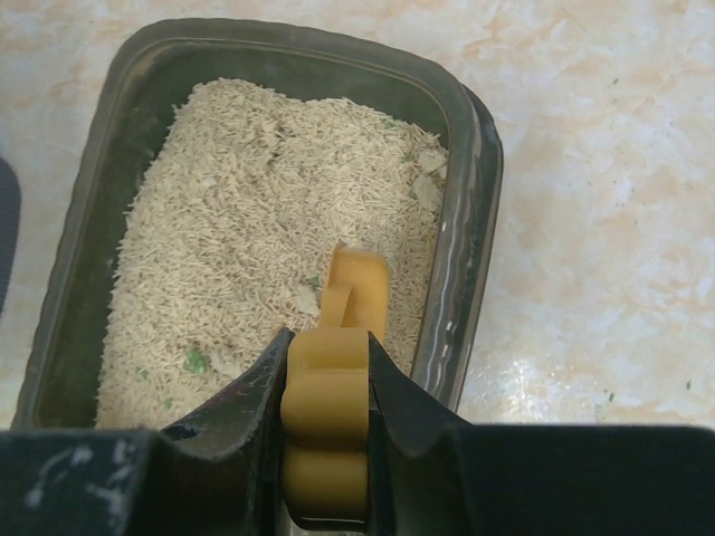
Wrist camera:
[request] How much more distant from the viewpoint is the litter seen at (239, 201) than the yellow scoop seen at (355, 290)?
[reply] It's 5.3 inches deeper.
[request] pixel (247, 34) further than 4.3 inches from cam
[reply] Yes.
[request] how far is the litter seen at (239, 201) from the yellow scoop seen at (355, 290) in real life
[reply] They're about 6.7 inches apart.
[request] I need to know if pixel (330, 290) is closer than 10 inches to the camera.
[reply] Yes.
[request] Quick check: how far is pixel (87, 159) from pixel (247, 34)?
[reply] Straight line: 4.7 inches.
[request] Which is further off, pixel (674, 40) or pixel (479, 246)?
[reply] I'd go with pixel (674, 40).
[request] Find which of pixel (87, 159) and pixel (184, 374) lies farther from the camera.
[reply] Pixel (184, 374) is the farther one.
[request] the camera and pixel (488, 195) less than 20 inches apart?
[reply] Yes.
